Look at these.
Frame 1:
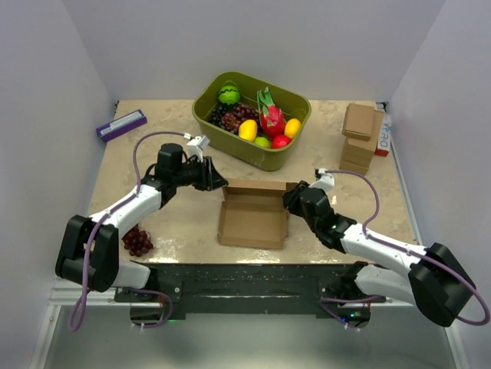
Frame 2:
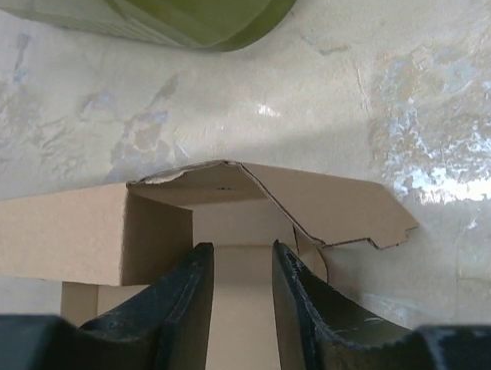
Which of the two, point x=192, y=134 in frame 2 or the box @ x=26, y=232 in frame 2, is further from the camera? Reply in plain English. Looks like point x=192, y=134 in frame 2.
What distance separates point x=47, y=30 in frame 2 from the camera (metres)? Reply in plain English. Depth: 0.413 m.
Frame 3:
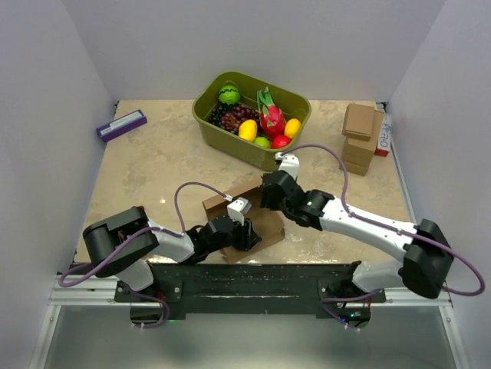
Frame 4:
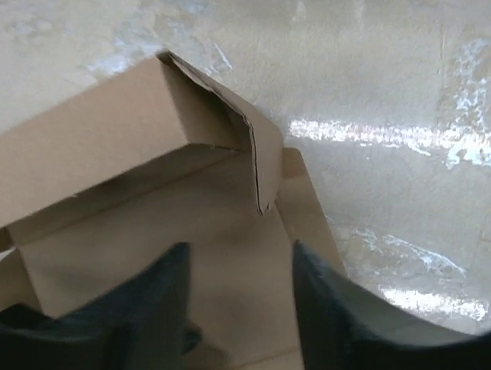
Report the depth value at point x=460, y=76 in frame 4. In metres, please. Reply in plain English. I'd say 0.232 m.
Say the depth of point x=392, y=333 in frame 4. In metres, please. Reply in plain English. It's about 0.065 m away.
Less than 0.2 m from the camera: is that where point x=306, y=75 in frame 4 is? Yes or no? No.
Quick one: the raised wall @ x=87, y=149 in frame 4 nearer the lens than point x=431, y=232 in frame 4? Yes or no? Yes.
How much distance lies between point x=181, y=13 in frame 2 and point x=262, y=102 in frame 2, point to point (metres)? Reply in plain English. Somewhere around 0.073 m.
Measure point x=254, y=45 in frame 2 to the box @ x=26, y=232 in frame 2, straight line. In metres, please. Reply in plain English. Around 0.187 m.
